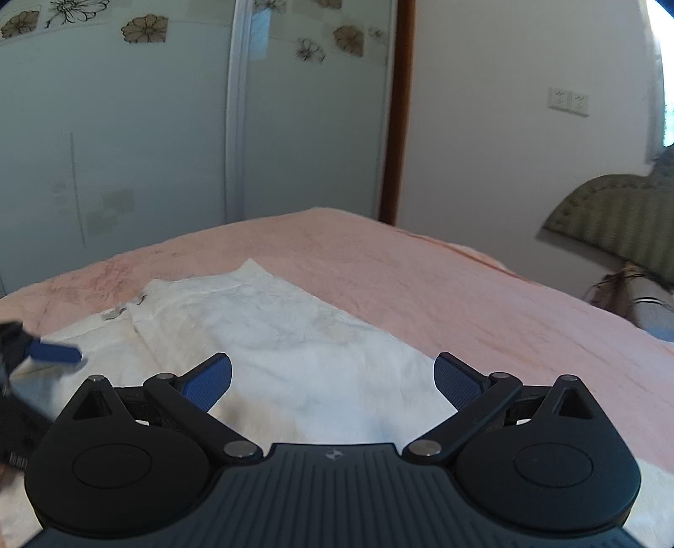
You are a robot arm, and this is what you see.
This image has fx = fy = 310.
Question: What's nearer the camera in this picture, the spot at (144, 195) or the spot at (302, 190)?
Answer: The spot at (144, 195)

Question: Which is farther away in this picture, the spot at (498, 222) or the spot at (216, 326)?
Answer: The spot at (498, 222)

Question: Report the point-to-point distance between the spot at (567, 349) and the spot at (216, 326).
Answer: 38.8 centimeters

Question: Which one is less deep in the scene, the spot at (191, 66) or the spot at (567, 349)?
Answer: The spot at (567, 349)

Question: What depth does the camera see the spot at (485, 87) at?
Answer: 104.5 centimeters

